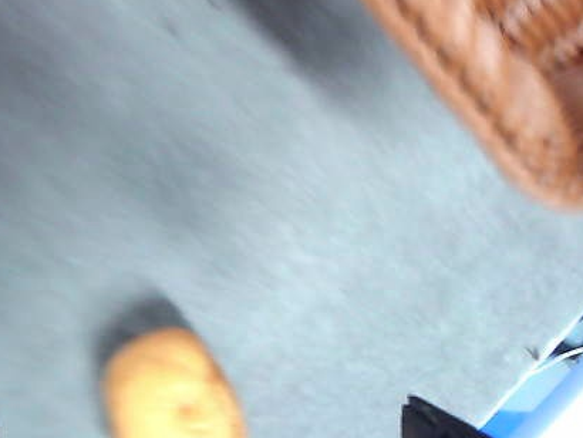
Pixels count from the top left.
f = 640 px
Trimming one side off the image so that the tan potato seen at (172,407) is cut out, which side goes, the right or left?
left
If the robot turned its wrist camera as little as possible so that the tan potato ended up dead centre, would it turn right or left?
left
